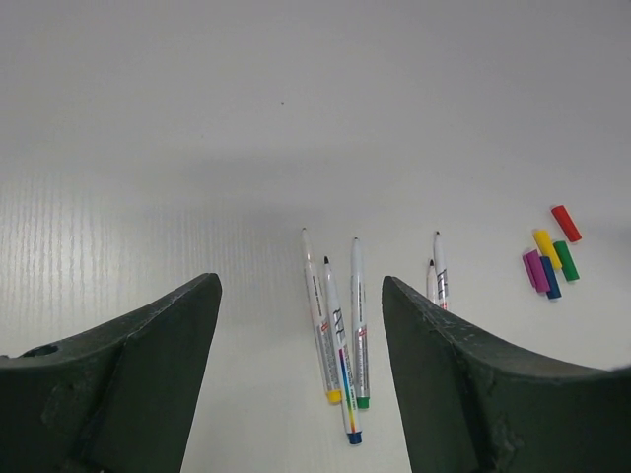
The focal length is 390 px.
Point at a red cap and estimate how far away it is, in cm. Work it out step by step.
Position in the image: (559, 212)
Edges: (556, 206), (577, 241)
Apparent size = √((577 - 556)² + (241 - 206)²) = 41 px
Physical size ≈ 4.2 cm
Distance from the camera = focal length · physical size / apparent size = 390 · 4.2 / 41 = 40.0 cm
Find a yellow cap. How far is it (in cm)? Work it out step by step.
Position in the image: (542, 238)
Edges: (539, 231), (556, 269)
Apparent size = √((556 - 539)² + (269 - 231)²) = 42 px
Physical size ≈ 4.2 cm
Distance from the camera = focal length · physical size / apparent size = 390 · 4.2 / 42 = 39.0 cm
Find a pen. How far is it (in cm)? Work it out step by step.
Position in the image: (349, 401)
Edges: (327, 257), (355, 443)
Apparent size = √((355 - 327)² + (443 - 257)²) = 188 px
Physical size ≈ 13.4 cm
Distance from the camera = focal length · physical size / apparent size = 390 · 13.4 / 188 = 27.8 cm
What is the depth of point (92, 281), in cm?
24.7
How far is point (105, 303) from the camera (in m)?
0.245
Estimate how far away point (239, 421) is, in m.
0.248
